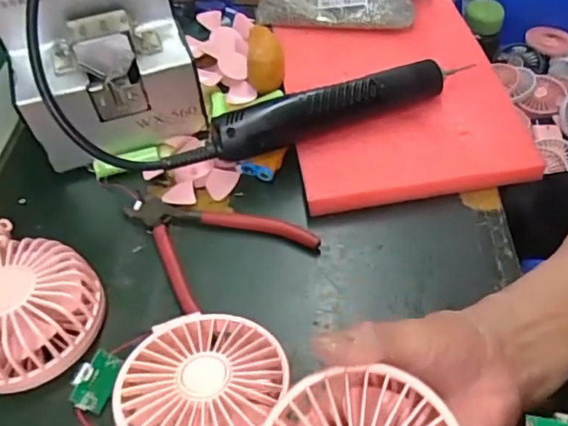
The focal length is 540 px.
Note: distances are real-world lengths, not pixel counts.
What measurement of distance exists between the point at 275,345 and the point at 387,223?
139 mm

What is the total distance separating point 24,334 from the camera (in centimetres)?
33.2

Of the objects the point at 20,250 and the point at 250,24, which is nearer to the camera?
the point at 20,250

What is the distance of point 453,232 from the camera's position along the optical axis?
1.312 ft

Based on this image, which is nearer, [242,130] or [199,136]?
[242,130]

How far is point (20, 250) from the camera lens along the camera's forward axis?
1.231 ft

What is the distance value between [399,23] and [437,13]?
4.7 cm

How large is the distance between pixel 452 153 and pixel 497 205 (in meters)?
0.05

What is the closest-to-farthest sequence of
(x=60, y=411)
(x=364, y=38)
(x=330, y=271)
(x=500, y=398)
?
(x=500, y=398), (x=60, y=411), (x=330, y=271), (x=364, y=38)

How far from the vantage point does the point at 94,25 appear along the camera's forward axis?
1.314 ft

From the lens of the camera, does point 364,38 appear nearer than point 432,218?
No

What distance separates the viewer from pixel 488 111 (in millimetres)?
440

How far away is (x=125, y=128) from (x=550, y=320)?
13.11 inches

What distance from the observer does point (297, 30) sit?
0.52m

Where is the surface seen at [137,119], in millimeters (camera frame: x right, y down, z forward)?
(-112, -75, 436)

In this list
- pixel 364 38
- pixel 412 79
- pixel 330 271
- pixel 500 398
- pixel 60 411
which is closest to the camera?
pixel 500 398

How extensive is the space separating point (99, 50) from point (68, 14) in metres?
0.04

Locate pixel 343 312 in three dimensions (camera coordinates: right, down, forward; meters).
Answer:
(0.042, 0.067, 0.372)

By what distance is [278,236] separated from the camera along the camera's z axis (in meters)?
0.41

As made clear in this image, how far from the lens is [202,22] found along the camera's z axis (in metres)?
0.52

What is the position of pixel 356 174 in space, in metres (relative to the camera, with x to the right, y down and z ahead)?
(0.057, -0.030, 0.416)

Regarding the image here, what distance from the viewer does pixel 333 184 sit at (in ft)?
1.35

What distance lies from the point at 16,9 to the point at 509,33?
759mm
